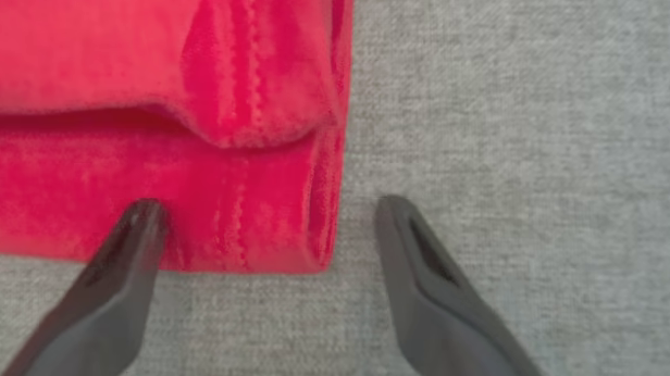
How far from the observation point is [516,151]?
10.5 cm

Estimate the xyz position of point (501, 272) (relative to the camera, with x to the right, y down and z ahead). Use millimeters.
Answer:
(29, 15, 102)

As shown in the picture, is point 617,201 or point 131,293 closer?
point 131,293

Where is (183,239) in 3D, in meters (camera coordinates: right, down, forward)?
(-0.028, 0.010, 0.099)

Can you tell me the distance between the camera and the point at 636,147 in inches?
4.23

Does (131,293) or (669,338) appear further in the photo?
(669,338)

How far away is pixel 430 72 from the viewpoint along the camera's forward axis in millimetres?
106

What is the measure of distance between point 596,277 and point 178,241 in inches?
2.97

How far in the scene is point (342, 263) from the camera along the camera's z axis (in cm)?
10.0

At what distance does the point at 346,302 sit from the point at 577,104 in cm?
5.7

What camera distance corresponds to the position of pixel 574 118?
107 mm

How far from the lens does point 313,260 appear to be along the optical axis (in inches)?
3.87

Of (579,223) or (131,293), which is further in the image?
(579,223)

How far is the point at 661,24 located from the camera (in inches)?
4.41

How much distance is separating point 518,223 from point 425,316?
32mm

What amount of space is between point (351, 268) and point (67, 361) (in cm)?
5.1

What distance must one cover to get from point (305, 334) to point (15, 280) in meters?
0.056

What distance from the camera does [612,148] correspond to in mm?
107

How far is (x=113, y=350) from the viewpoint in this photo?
76 mm

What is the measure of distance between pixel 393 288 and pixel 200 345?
0.119ft

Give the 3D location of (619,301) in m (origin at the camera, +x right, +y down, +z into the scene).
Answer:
(0.049, 0.020, 0.103)
